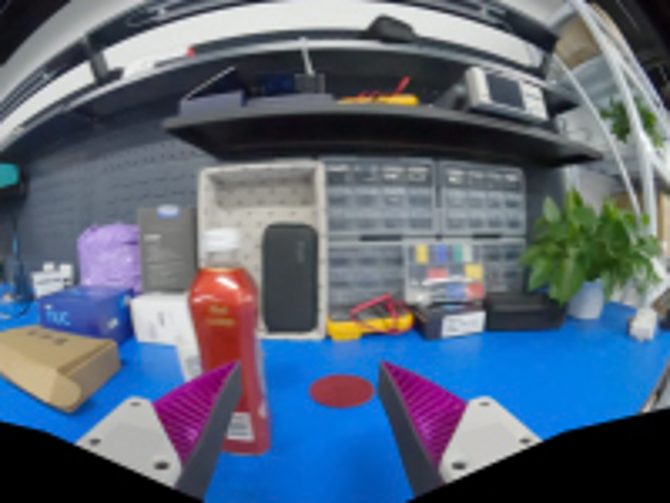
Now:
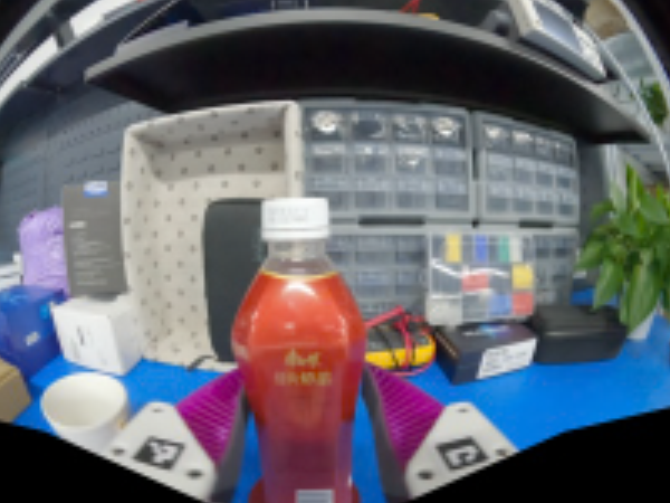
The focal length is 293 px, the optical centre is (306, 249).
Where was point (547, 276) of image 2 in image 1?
[499, 273]
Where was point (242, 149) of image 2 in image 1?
[282, 190]
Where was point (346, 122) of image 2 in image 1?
[350, 171]
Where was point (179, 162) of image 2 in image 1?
[235, 196]
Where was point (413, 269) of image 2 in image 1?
[395, 269]
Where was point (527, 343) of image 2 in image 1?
[477, 314]
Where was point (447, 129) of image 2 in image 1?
[418, 174]
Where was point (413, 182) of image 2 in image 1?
[395, 211]
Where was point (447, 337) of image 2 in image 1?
[419, 310]
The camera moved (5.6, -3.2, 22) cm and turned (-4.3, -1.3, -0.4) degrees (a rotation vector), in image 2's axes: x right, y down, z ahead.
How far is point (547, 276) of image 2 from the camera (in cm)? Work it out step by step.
In image 1: (499, 273)
Lens distortion: too large to triangulate
Estimated depth ≈ 41.8 cm
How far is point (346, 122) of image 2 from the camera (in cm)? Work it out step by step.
In image 1: (350, 171)
Lens distortion: too large to triangulate
Estimated depth ≈ 40.8 cm
